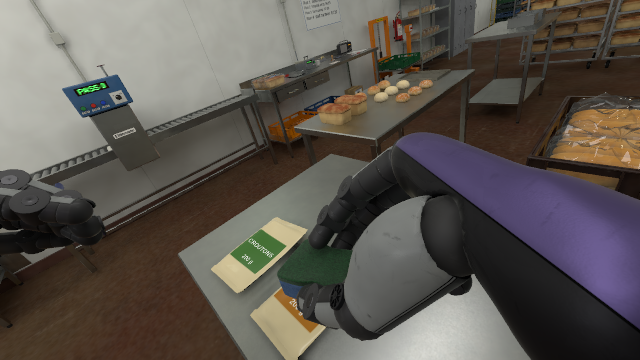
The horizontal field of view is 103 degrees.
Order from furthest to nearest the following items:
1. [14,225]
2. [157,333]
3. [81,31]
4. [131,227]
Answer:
[131,227] → [81,31] → [157,333] → [14,225]

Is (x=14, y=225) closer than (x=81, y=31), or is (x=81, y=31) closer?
(x=14, y=225)

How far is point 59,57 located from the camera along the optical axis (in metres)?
2.246

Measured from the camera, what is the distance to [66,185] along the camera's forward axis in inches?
97.18

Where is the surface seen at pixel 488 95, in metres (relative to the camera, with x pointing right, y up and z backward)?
(2.005, 1.005, -3.053)

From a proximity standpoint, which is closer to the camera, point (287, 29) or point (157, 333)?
point (157, 333)

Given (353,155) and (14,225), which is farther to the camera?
(353,155)

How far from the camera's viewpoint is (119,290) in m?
2.009

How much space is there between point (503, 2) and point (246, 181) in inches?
381.77

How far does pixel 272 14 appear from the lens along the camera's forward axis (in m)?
3.442

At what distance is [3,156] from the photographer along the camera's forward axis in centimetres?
216.4

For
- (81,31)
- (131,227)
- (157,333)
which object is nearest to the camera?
(157,333)

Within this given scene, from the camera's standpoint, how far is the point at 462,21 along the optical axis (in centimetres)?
616.6

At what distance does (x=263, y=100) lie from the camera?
10.627 feet

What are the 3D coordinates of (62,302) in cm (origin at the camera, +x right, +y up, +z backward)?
(-205.2, -97.6, -204.6)

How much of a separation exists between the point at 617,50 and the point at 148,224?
7.021 m

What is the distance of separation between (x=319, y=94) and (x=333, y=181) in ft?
12.017

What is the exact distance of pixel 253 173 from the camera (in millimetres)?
3263

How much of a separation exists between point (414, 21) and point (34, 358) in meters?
7.240

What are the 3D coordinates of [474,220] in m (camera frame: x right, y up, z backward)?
(0.061, -0.016, -0.102)

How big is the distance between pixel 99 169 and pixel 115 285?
1.246 meters

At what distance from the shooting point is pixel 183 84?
293.2cm

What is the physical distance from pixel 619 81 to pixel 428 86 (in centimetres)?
333.5
